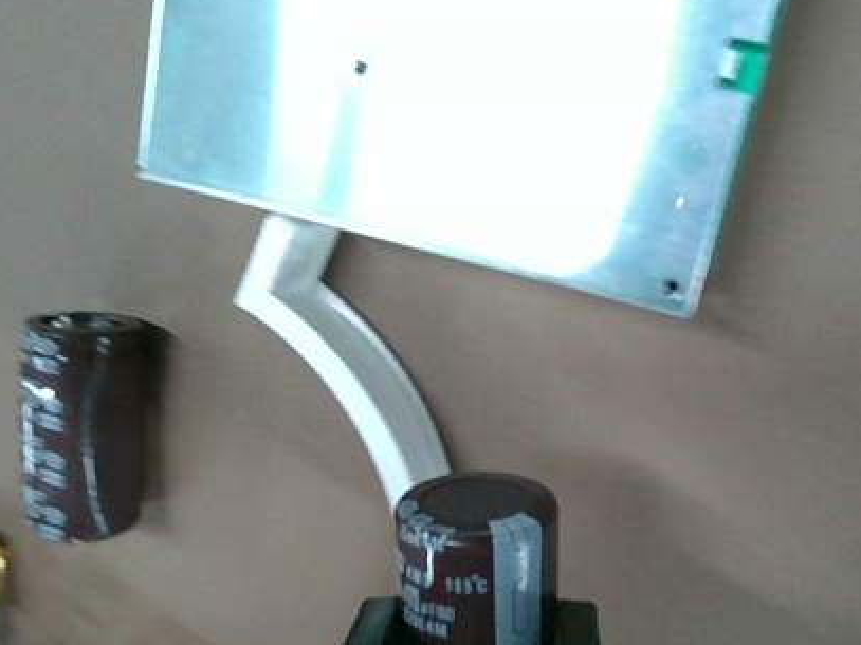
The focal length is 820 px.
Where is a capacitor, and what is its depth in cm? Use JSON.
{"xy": [474, 531], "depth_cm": 14.0}
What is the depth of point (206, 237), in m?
0.229
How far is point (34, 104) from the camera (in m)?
0.233
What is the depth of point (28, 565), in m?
0.268
